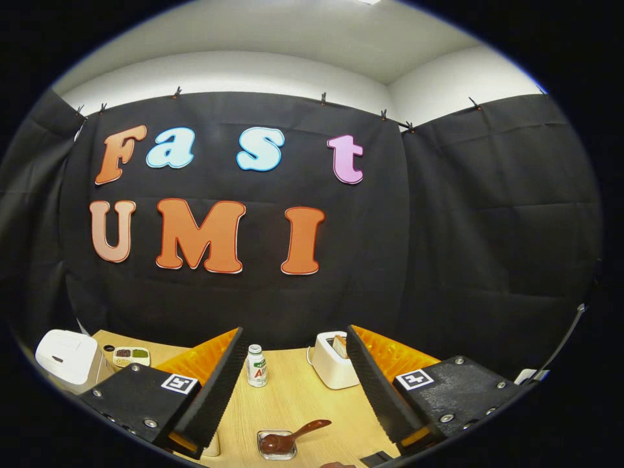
Tell me how far it is between pixel (286, 112) and pixel (341, 238).
[A] 71.6 cm
[B] 132.1 cm
[A] 71.6 cm
From this vantage point, how far off is pixel (341, 238)?
[A] 89.0 cm
[B] 180.6 cm
[A] 89.0 cm
What's the depth to pixel (212, 233)?
[A] 73.7 cm
[B] 51.7 cm
[A] 73.7 cm
Estimate depth: pixel (312, 286).
[A] 185.3 cm
[B] 401.7 cm
[C] 85.5 cm
[C] 85.5 cm
Work out how far pixel (159, 111) is from the camera's viewpoint.
[A] 63.9 cm
[B] 100.3 cm
[A] 63.9 cm
Depth reading at pixel (286, 112)?
[A] 82.3 cm
[B] 129.1 cm
[A] 82.3 cm
How much is the distance from pixel (312, 286) to pixel (159, 111)?
[A] 238.3 cm
[B] 122.8 cm
[B] 122.8 cm
how far apart pixel (212, 233) and pixel (335, 174)
[A] 120.8 cm
[B] 59.0 cm
[B] 59.0 cm
